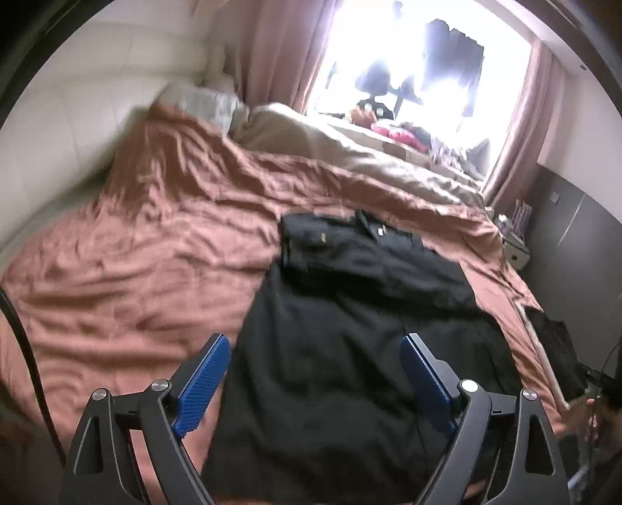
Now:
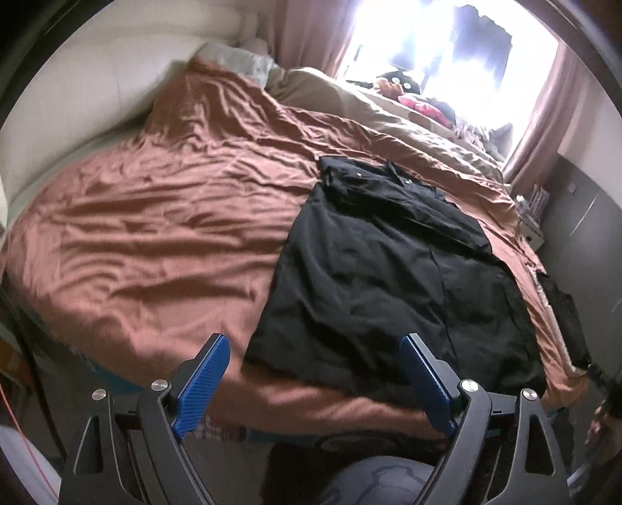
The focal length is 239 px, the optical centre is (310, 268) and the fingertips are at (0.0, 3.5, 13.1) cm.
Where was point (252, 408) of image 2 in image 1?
out of view
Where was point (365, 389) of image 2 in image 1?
[320, 501]
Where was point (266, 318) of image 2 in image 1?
[214, 446]
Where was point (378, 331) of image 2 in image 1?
[333, 448]
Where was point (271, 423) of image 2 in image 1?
out of view
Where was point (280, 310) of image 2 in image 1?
[228, 437]
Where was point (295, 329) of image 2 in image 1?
[244, 457]
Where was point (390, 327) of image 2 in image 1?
[350, 439]
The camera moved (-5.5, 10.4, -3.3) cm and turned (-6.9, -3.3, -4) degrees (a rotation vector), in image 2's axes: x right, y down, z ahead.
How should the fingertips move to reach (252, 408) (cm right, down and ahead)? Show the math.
In image 1: out of view, so can't triangulate
Depth by eye ≈ 19.6 cm
Right of the camera ≈ -5.6 cm
Down from the camera ≈ 13.4 cm
Offset = (right, down, depth) - fingertips = (-5.6, 13.4, 19.6) - (0.0, 3.5, 13.1) = (-5.6, 9.9, 6.5) cm
Would closing now pinch that exact spot? no
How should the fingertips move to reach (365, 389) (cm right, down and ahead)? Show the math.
In image 1: (320, 501)
Lens distortion: too large to triangulate
Depth by eye ≈ 22.6 cm
Right of the camera ≈ 5.8 cm
Down from the camera ≈ 13.0 cm
Offset = (right, down, depth) - fingertips = (5.8, 13.0, 22.6) - (0.0, 3.5, 13.1) = (5.8, 9.5, 9.5) cm
Would closing now pinch that exact spot? no
